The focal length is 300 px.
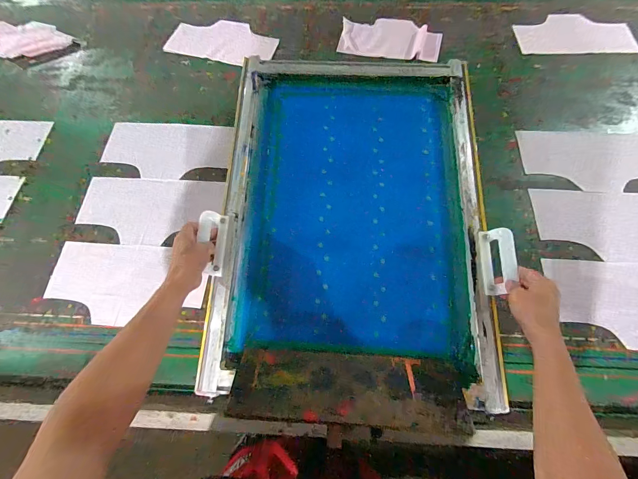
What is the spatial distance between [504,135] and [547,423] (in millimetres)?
635

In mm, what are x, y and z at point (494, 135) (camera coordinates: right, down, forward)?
(441, -262, 761)

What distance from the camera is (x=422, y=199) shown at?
25.55 inches

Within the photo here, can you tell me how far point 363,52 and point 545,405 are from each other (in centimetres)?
90.0

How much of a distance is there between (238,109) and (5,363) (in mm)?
695

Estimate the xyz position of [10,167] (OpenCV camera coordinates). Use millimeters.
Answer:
(-738, -172, 726)

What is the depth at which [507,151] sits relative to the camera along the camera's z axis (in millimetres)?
732

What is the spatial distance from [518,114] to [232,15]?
888mm

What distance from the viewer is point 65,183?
75.2 cm

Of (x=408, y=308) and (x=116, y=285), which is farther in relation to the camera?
(x=116, y=285)

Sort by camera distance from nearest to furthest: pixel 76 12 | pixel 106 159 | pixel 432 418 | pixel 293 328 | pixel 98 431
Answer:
pixel 98 431 < pixel 432 418 < pixel 293 328 < pixel 106 159 < pixel 76 12

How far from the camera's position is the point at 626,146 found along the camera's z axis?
28.28 inches

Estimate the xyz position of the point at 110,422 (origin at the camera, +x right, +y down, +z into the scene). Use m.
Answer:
(-0.246, 0.216, 0.358)

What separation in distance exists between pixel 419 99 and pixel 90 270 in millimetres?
829

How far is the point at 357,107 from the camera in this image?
73.5 cm

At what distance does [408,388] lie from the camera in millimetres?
496

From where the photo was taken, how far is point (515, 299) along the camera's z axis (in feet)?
1.586

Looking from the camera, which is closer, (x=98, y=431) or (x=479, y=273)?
(x=98, y=431)

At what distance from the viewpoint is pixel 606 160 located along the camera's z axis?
702 mm

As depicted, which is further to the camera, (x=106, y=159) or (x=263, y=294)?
(x=106, y=159)

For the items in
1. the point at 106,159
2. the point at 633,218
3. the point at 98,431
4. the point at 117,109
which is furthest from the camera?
the point at 117,109

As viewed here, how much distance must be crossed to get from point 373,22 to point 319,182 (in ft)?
2.000

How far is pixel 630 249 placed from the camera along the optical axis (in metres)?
0.617
